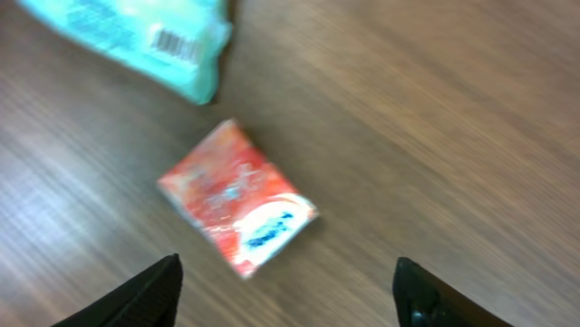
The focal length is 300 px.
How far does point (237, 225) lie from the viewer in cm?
15.5

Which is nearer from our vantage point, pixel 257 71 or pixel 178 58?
pixel 178 58

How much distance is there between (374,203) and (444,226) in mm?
45

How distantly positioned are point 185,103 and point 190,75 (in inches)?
0.93

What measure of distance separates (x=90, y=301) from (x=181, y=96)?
142mm

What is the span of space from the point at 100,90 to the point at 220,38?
88 mm

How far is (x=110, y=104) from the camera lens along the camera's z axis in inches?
7.60

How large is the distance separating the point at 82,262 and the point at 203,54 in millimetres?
153

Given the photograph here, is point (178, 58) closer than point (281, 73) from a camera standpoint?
Yes

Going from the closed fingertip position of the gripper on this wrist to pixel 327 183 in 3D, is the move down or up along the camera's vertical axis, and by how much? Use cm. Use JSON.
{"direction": "up", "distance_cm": 2.2}

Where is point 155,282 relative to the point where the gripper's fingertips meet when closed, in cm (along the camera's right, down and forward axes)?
(-3.4, -0.3, -1.8)

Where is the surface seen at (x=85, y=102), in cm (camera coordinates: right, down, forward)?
(-13.4, -4.0, 19.4)

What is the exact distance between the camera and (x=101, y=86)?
19.4 centimetres

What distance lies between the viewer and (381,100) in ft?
0.614

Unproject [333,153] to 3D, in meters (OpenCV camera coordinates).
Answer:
(0.029, -0.005, 0.186)

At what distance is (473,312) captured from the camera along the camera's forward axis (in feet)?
0.199

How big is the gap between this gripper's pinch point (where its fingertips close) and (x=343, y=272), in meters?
0.098

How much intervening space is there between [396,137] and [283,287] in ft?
0.384

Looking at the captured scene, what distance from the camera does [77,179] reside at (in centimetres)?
19.0

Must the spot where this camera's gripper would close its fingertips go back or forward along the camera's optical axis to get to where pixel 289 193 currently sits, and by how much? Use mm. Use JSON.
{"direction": "forward", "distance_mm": 62}

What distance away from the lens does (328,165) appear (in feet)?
0.609

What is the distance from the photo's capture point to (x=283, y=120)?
0.189 meters

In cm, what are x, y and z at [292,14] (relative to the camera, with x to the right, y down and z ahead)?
(0.3, -9.7, 19.3)

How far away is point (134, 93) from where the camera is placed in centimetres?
19.3
